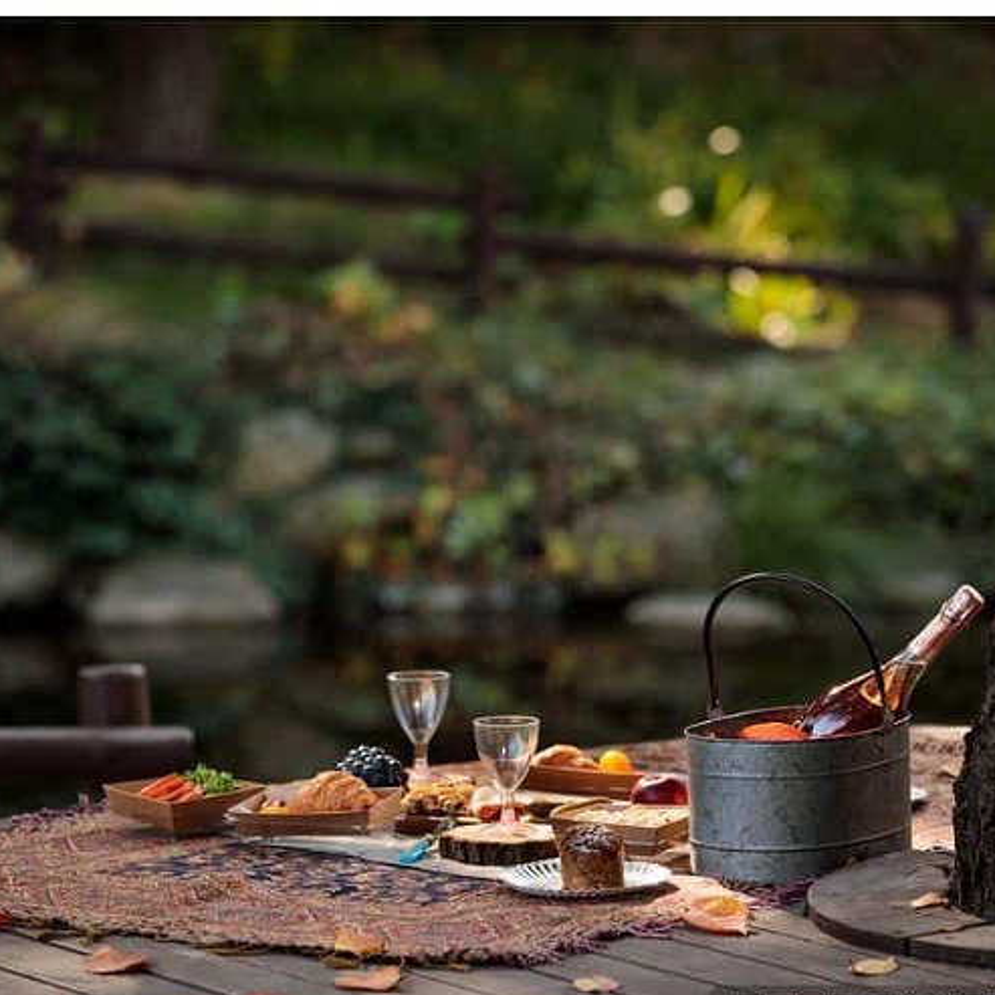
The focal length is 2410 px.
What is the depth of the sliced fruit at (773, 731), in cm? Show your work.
Edge pixels: (739, 733), (806, 733)
Physical size ≈ 11.8 cm
Apparent size = 806 − 739 = 67 px
Depth = focal length × physical size / apparent size = 2410 × 11.8 / 67 = 424.4 cm
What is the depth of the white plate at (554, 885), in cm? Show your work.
Edge pixels: (499, 878), (671, 878)
Physical size ≈ 29.9 cm
Apparent size = 671 − 499 = 172 px
Depth = focal length × physical size / apparent size = 2410 × 29.9 / 172 = 418.9 cm
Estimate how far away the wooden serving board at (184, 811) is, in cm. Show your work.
Edge pixels: (103, 786), (260, 791)
Physical size ≈ 30.4 cm
Apparent size = √((260 − 103)² + (791 − 786)²) = 157 px
Depth = focal length × physical size / apparent size = 2410 × 30.4 / 157 = 466.6 cm
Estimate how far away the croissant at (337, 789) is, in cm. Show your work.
Edge pixels: (288, 801), (376, 799)
Physical size ≈ 16.7 cm
Apparent size = √((376 − 288)² + (801 − 799)²) = 88 px
Depth = focal length × physical size / apparent size = 2410 × 16.7 / 88 = 457.4 cm
